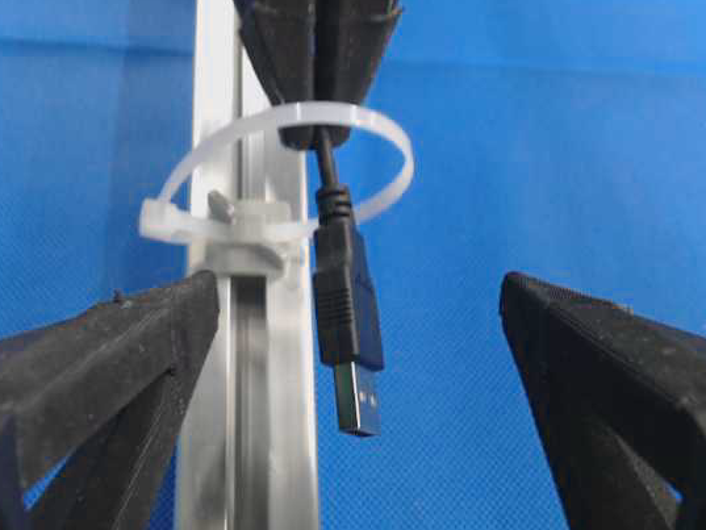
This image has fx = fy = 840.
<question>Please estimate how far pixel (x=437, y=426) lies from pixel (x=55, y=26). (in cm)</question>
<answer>Looks like 17.3 centimetres.</answer>
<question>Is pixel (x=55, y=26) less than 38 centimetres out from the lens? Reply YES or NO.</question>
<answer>YES</answer>
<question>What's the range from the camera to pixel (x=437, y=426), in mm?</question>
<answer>The camera is 214 millimetres from pixel (x=437, y=426).</answer>
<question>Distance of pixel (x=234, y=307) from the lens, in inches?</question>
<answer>Maybe 7.5 inches.</answer>
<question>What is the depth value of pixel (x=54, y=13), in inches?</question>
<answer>Maybe 10.5 inches.</answer>
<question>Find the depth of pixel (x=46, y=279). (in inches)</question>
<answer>About 8.7 inches.</answer>
